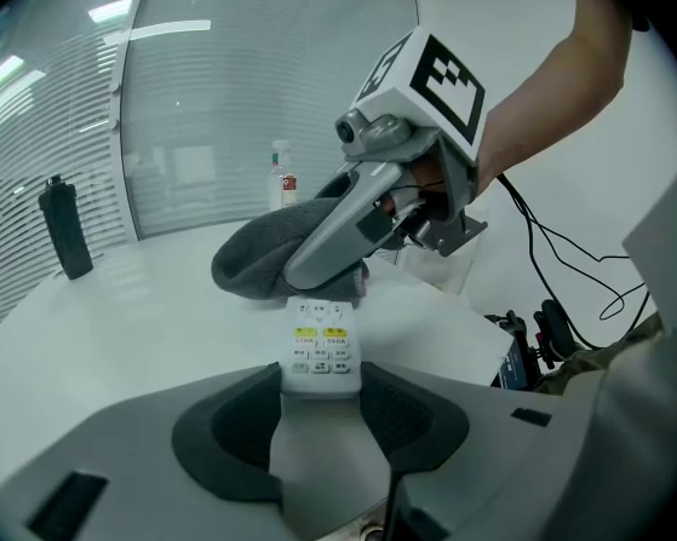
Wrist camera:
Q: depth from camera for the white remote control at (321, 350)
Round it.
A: Roughly 4 in.
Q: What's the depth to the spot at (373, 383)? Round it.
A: Roughly 3 in.
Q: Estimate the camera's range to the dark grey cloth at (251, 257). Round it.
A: Roughly 5 in.
